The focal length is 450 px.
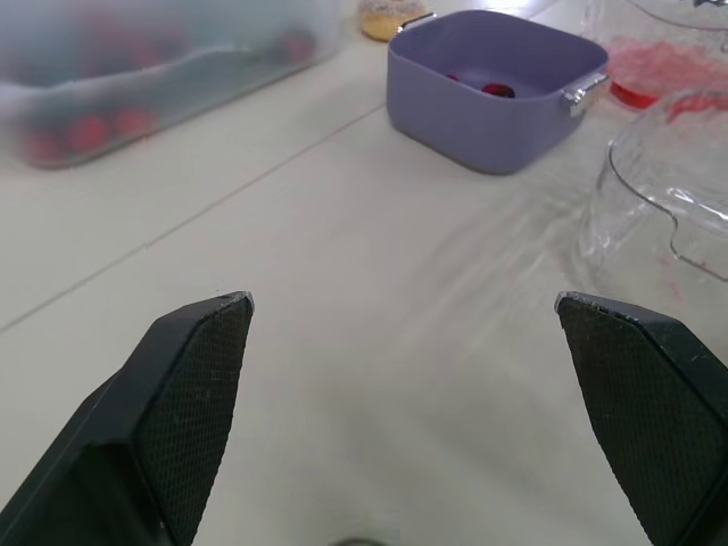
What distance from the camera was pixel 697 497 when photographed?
0.060 m

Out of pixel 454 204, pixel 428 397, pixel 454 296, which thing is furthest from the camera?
pixel 454 204

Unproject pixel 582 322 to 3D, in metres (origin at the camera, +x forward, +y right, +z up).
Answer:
(0.090, 0.044, -0.010)

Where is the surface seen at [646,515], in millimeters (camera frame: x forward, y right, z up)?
(70, 45, -38)

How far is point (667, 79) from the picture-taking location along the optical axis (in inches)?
14.91

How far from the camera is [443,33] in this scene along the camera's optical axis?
0.387 metres

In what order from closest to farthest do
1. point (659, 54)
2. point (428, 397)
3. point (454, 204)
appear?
point (428, 397) < point (454, 204) < point (659, 54)

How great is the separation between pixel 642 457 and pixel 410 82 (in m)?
0.309

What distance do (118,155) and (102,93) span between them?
0.045 metres

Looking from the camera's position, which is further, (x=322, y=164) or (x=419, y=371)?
(x=322, y=164)

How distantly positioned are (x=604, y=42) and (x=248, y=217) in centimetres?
36.0

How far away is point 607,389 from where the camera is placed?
0.269 feet

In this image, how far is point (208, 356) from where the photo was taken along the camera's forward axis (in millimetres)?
76

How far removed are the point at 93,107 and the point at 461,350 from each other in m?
0.302

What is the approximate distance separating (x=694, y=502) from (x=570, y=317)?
0.041m

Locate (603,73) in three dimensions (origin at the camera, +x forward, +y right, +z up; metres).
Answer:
(0.324, 0.176, 0.147)

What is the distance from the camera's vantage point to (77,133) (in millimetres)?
316

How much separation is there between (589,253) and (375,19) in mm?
357

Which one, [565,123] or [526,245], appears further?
[565,123]

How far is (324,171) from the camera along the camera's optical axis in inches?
12.97

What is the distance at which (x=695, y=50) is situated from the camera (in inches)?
14.05

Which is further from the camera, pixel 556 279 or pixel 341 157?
pixel 341 157

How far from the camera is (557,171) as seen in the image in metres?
0.330
